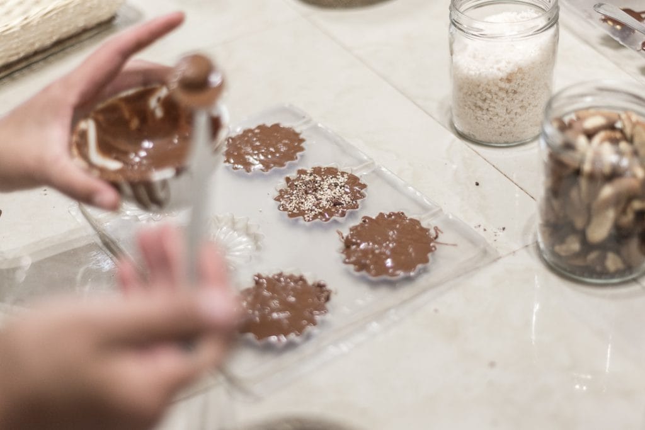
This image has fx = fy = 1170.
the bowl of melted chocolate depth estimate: 73 cm.
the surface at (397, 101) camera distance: 88 cm.
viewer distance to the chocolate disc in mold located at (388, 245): 73 cm.
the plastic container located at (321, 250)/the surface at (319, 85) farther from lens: The surface at (319, 85).
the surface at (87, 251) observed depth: 77 cm.
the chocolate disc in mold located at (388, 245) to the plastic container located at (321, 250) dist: 4 cm.
